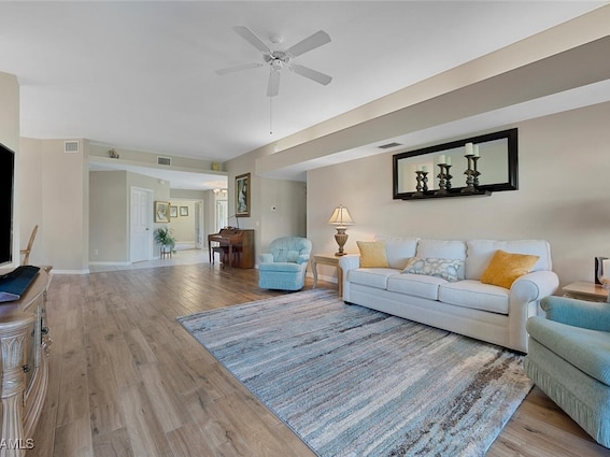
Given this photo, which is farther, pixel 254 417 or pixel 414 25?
pixel 414 25

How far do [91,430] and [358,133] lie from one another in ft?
12.9

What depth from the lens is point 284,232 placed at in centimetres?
685

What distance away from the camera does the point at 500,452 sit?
1367 mm

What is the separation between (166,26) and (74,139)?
487 centimetres

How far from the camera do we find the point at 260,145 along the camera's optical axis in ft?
21.3

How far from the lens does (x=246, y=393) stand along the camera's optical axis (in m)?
1.85

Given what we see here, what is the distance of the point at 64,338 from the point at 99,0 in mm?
3023

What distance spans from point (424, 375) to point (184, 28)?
3.59 m

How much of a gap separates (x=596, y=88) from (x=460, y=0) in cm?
133

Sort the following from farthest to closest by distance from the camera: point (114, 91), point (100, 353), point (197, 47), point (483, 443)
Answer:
1. point (114, 91)
2. point (197, 47)
3. point (100, 353)
4. point (483, 443)

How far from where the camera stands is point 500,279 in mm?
2643

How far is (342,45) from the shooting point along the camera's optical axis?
280cm

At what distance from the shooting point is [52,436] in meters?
1.45

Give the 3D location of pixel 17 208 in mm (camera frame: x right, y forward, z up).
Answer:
(-3933, 3738, 279)

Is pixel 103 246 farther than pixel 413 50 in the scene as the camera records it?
Yes

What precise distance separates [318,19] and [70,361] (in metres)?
3.60

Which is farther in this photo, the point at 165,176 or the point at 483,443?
the point at 165,176

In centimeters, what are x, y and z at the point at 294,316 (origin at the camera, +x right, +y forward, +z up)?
(-13, 325, -105)

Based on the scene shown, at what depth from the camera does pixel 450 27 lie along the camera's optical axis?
2.57m

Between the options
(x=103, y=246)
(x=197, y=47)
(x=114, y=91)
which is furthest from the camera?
(x=103, y=246)

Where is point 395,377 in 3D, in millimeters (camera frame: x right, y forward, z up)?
(658, 1994, -1090)

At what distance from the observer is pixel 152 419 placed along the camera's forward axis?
158 centimetres
